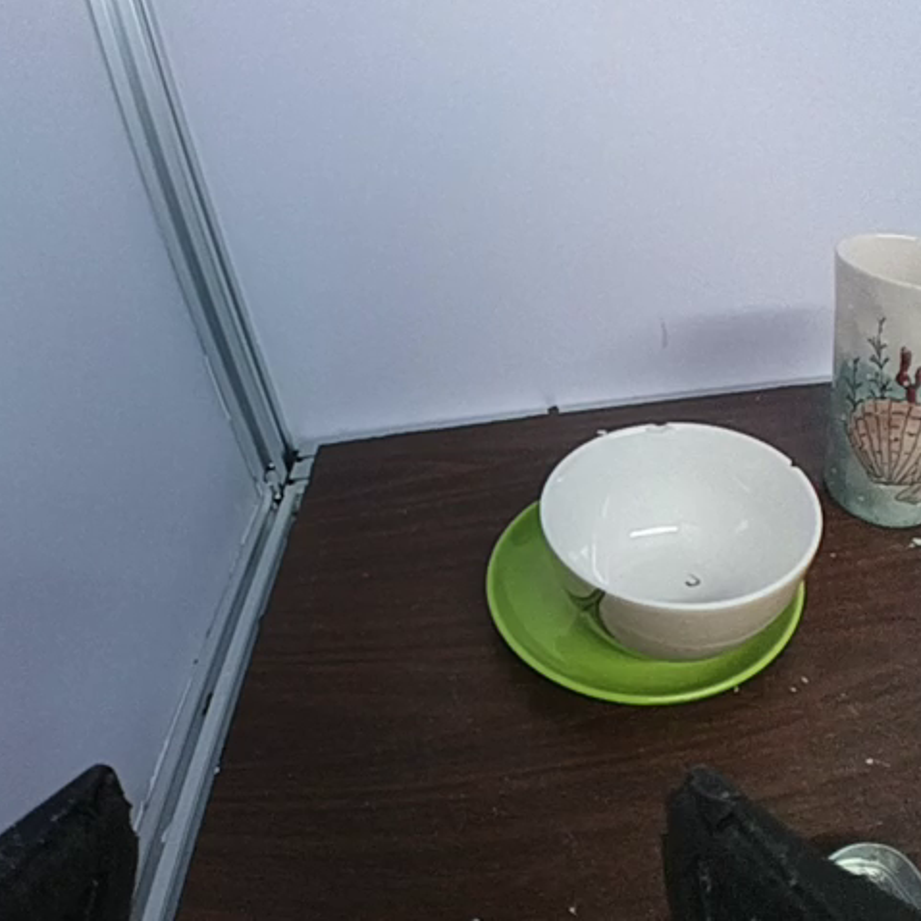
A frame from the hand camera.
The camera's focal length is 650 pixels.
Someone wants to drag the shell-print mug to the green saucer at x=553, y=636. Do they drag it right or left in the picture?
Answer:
Left
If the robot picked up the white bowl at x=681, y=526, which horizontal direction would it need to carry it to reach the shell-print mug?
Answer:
Right
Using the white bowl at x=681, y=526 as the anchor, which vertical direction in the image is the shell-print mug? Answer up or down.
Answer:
Up
